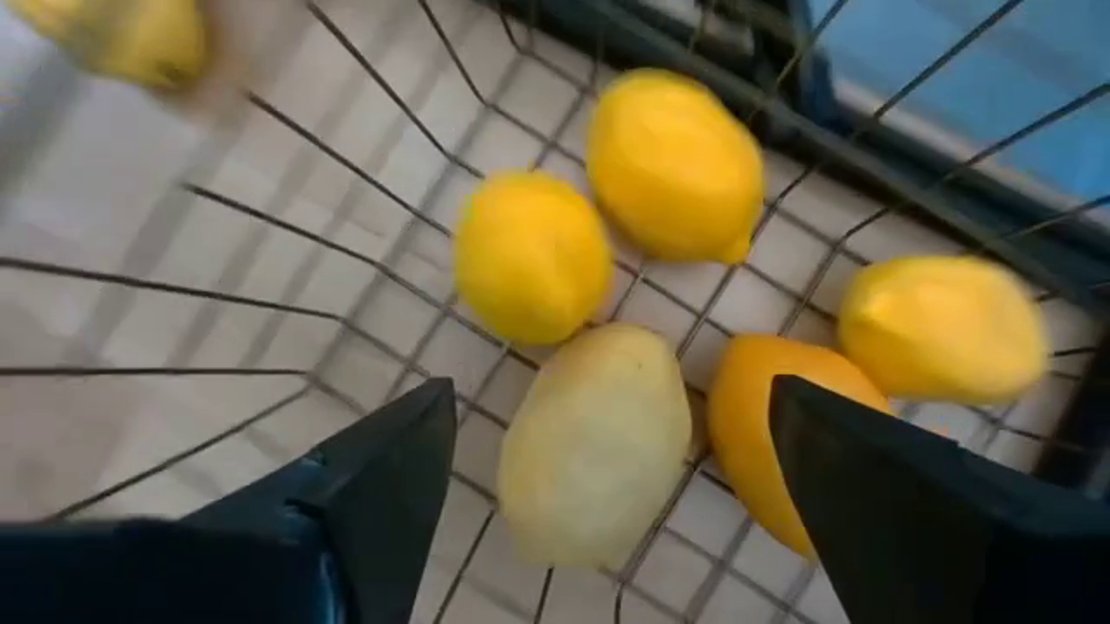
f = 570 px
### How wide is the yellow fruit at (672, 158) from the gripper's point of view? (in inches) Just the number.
2.2

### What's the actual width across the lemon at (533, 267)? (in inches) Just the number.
1.8

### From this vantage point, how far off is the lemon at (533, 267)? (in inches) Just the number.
6.1

